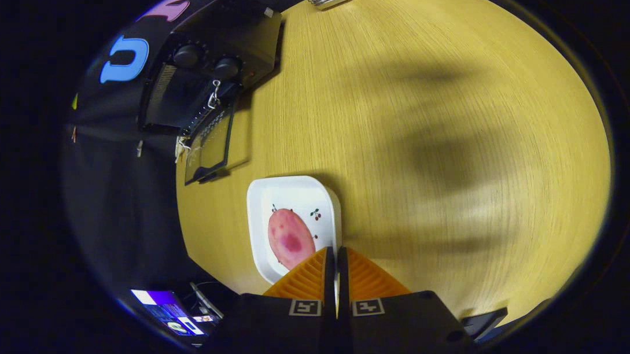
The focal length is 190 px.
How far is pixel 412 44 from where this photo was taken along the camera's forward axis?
12.4 centimetres

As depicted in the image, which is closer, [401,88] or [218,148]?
[401,88]

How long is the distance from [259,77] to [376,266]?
0.293 metres

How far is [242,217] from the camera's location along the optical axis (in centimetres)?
28.4

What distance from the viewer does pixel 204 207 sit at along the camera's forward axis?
0.399 meters

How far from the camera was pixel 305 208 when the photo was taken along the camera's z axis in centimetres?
18.8

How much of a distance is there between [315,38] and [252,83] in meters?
0.121

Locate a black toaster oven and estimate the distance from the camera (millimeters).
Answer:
(218, 67), 177 millimeters

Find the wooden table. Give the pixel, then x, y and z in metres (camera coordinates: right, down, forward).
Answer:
[427,131], at (0.088, -0.042, 0.127)

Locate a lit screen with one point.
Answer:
(169, 310)

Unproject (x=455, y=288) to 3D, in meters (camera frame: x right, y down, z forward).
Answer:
(0.119, 0.117, 0.104)

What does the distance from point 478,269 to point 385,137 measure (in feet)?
0.527

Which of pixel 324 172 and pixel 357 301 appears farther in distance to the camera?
pixel 324 172

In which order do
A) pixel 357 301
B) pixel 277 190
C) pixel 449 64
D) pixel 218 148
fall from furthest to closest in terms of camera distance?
pixel 218 148 → pixel 277 190 → pixel 449 64 → pixel 357 301

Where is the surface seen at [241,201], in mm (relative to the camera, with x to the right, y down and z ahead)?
(-117, 43, 283)

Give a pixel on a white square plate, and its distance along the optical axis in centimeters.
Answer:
(294, 195), 19.7 centimeters

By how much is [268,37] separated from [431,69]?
0.818 ft

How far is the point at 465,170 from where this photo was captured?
0.357ft

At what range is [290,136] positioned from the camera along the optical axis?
21.6 cm

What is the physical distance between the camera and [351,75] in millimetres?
167

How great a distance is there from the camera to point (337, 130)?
177mm
